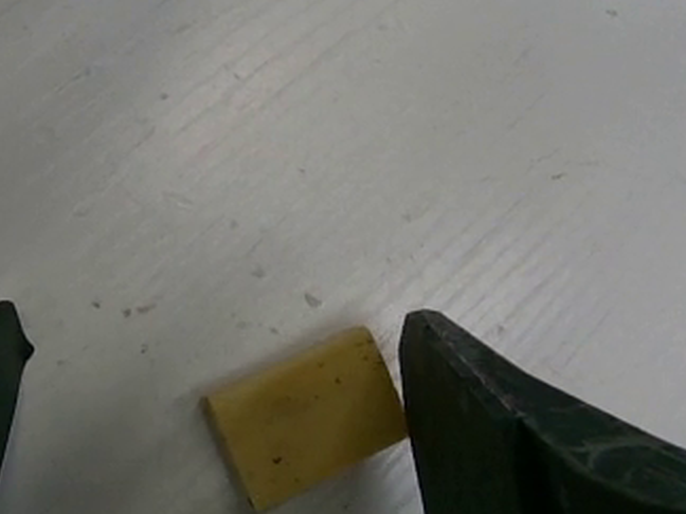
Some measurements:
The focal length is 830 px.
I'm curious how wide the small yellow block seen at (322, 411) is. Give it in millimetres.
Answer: 21 millimetres
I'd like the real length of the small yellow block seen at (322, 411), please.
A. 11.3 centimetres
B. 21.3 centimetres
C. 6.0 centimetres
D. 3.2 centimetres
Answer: D.
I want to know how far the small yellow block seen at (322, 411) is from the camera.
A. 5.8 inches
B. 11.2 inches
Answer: A.
